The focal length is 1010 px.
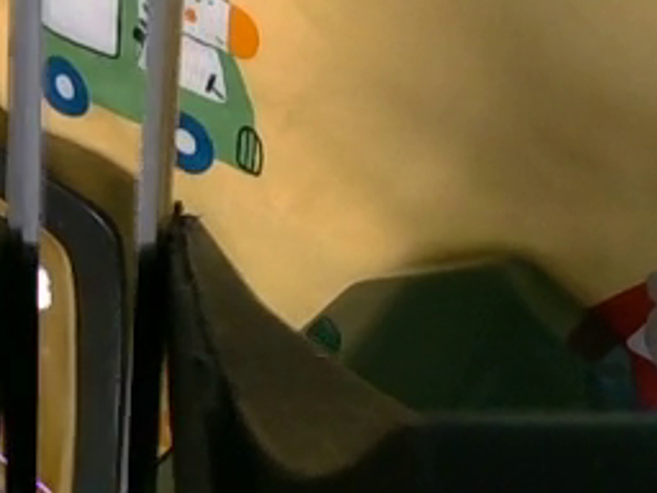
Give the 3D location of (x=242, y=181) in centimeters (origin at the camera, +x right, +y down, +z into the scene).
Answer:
(-2.3, -1.7, 26.8)

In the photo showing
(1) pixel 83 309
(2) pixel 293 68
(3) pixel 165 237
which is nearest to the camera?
(3) pixel 165 237

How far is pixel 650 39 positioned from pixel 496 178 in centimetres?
4.6

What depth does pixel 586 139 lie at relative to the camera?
21.9 centimetres

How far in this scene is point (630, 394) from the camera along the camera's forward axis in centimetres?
23.9

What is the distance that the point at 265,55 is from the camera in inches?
9.67

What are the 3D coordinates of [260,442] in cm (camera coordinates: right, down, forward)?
(-0.5, 1.3, 6.8)

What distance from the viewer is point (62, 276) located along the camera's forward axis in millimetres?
311

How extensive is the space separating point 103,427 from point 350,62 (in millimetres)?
149

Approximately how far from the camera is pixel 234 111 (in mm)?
259

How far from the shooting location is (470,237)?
0.801 feet

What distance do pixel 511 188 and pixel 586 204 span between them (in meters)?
0.016

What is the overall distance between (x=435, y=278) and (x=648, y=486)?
18.4 centimetres

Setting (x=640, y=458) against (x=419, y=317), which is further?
(x=419, y=317)

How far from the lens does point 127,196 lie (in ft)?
0.957

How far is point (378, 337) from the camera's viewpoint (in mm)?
202

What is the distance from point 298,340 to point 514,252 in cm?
14.8

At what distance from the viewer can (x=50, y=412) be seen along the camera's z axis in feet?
1.161

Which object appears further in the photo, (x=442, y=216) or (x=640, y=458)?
(x=442, y=216)

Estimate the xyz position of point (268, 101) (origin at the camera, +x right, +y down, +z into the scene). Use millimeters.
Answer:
(-15, -36, 252)

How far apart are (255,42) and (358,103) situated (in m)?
0.030

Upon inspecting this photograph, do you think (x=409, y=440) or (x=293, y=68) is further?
(x=293, y=68)

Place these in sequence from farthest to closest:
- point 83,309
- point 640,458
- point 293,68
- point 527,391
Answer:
point 83,309 → point 293,68 → point 527,391 → point 640,458
